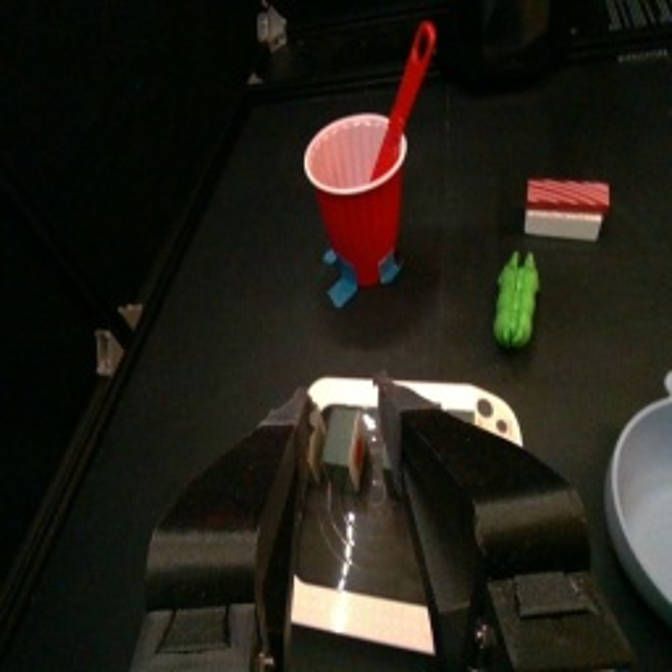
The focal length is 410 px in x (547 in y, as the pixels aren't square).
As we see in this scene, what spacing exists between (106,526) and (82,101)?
0.35 metres

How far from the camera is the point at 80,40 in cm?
44.9

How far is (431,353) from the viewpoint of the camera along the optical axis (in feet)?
1.40

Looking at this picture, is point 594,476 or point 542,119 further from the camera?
point 542,119

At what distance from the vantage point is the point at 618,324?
0.40 metres

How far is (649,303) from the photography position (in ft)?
1.32

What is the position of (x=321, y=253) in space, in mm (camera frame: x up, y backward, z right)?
(83, -530, -20)

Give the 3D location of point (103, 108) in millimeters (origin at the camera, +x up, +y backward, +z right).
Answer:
(204, -479, -275)

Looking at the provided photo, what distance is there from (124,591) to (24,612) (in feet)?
0.33

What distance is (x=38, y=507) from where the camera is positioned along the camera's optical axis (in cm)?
42.4

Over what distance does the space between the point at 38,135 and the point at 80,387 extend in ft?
0.67

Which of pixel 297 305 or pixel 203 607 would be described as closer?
pixel 203 607

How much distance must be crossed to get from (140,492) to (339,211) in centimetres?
29.8

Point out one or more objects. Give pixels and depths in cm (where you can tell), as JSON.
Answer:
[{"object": "red spoon", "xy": [413, 80]}, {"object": "red-orange block", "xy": [570, 208], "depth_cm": 44.5}]

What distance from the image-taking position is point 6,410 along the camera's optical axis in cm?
39.3

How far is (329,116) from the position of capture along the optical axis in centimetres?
66.7

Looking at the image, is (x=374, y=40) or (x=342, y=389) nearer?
(x=342, y=389)

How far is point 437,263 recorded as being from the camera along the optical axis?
1.576ft
